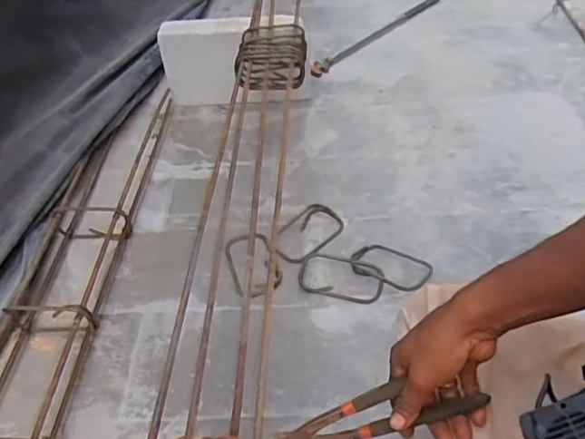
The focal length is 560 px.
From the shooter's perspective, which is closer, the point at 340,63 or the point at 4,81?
the point at 4,81

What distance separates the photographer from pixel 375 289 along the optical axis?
0.96 metres

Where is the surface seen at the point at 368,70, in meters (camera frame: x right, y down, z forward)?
(0.199, -0.390, 1.476)

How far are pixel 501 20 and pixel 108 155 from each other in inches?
45.69

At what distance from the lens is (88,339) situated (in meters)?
0.95

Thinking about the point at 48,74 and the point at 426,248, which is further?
the point at 48,74

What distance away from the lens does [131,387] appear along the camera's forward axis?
2.887 ft

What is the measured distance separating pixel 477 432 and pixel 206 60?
1.04m

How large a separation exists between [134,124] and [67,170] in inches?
10.57

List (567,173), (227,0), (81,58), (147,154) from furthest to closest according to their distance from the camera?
(227,0) > (81,58) > (147,154) > (567,173)

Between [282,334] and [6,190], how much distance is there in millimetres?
601

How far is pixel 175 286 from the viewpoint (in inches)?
40.12

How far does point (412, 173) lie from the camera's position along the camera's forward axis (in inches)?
47.15

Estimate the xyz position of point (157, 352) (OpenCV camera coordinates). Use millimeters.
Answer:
(-220, 216, 918)

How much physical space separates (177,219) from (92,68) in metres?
0.58

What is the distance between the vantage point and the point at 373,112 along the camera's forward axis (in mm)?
1364

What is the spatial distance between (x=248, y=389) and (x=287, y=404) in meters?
0.07

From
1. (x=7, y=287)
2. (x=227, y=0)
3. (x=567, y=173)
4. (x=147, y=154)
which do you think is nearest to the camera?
(x=7, y=287)

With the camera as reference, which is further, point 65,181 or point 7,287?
point 65,181

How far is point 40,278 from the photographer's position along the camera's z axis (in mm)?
1034

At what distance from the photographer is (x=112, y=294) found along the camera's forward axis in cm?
101.7

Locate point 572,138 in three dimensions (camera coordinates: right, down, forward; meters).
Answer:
(0.608, -0.176, 1.224)

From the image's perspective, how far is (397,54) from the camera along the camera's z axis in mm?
1517
